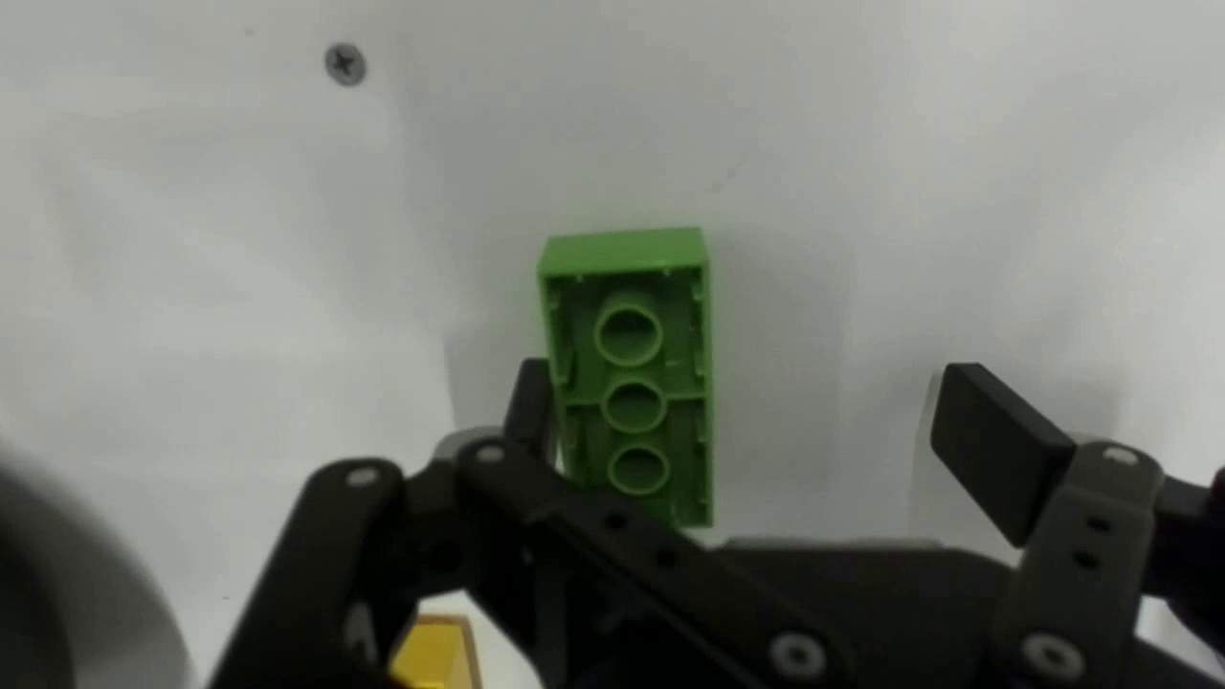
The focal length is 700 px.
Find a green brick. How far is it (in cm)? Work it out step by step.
Pixel: (632, 377)
Edges: (553, 385), (712, 377)
Size in pixels = sqrt((712 - 553)**2 + (385 - 377)**2) = 159 px
Actual size ~ 3.2 cm
Depth = focal length * actual size / size in pixels = 700 * 3.2 / 159 = 14.1 cm
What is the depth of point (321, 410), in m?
0.174
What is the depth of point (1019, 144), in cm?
13.8
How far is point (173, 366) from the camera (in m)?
0.171
